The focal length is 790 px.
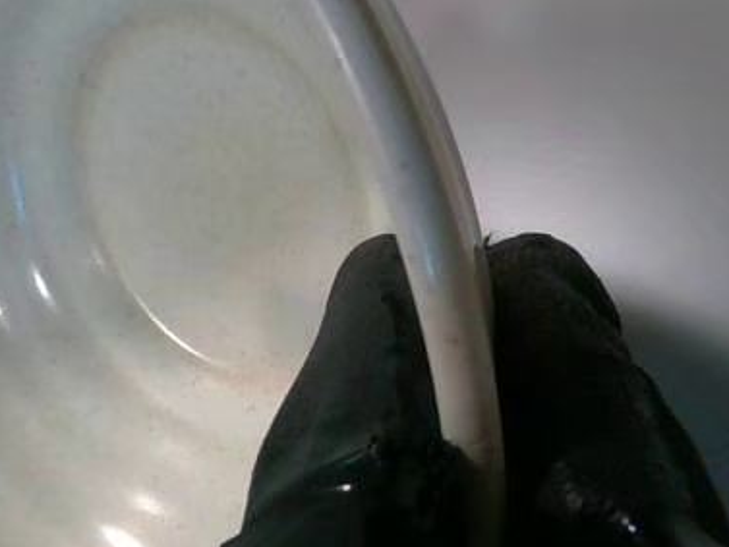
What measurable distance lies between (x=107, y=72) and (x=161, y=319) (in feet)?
0.168

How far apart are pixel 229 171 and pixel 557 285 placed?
0.074 meters

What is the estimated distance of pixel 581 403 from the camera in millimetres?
62

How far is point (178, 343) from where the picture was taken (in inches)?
6.38

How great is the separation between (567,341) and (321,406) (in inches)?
0.84

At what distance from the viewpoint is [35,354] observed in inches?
6.64

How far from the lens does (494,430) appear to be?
2.53 inches

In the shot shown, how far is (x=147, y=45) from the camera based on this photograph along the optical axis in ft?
0.420

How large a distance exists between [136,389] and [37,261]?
33 millimetres

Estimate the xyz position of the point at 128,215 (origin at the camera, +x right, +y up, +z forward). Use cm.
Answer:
(-4.5, 1.1, 15.3)

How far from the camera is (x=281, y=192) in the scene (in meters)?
0.129

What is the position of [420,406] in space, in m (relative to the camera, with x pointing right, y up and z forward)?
(0.004, -0.010, 0.063)

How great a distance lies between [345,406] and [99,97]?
0.100 m

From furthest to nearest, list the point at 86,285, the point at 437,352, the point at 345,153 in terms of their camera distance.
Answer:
the point at 86,285 → the point at 345,153 → the point at 437,352

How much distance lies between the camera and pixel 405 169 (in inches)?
2.34

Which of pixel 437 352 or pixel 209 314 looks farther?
pixel 209 314

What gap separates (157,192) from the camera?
14.6 cm

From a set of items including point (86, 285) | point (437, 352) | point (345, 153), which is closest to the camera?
point (437, 352)

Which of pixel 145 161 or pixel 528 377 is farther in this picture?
pixel 145 161

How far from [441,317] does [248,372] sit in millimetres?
100

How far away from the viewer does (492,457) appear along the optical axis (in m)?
0.064

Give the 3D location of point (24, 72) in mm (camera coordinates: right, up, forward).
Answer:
(-63, 37, 144)

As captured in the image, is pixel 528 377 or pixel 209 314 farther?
pixel 209 314
